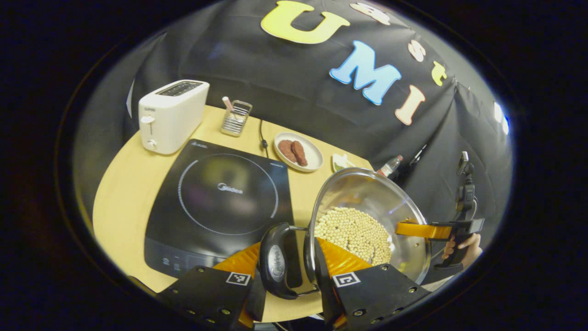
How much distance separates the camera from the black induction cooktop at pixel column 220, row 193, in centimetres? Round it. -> 26 cm.
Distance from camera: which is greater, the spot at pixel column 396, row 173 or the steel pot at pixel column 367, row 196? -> The spot at pixel column 396, row 173.
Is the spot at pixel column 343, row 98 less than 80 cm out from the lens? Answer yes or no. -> Yes.
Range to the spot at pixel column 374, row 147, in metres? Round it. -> 0.91 m.
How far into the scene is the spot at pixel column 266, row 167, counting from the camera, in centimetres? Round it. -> 38 cm.
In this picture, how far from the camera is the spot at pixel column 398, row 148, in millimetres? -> 923 mm.
